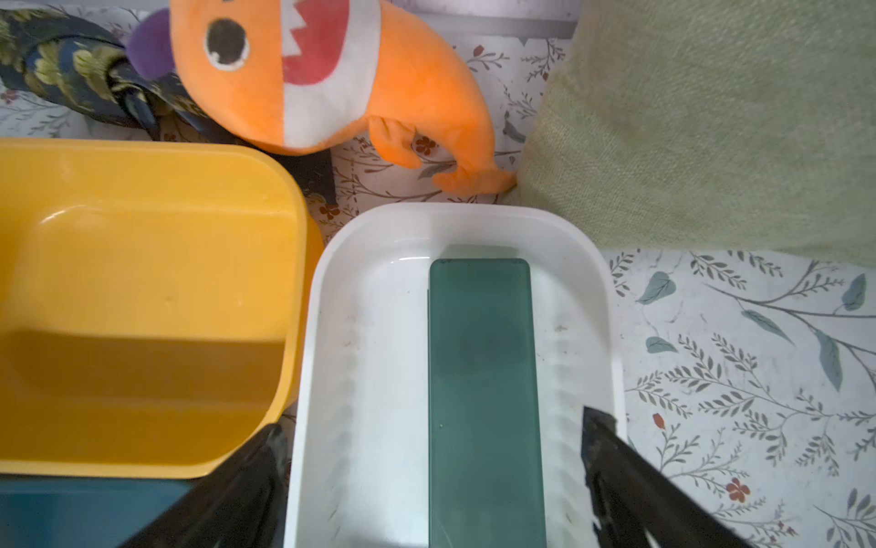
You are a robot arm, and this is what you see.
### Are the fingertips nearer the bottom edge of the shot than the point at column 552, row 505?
no

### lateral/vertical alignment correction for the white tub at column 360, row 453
left: 5.1 centimetres and down: 11.1 centimetres

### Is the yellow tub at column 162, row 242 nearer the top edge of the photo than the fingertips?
yes

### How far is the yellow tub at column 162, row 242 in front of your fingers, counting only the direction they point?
15.3 centimetres

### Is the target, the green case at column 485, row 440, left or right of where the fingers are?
right

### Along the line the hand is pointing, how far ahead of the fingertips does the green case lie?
5.5 centimetres

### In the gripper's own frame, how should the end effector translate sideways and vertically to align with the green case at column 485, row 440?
right: 2.8 centimetres and down: 7.5 centimetres

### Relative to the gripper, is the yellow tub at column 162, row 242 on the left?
yes

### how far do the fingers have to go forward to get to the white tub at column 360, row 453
7.1 centimetres

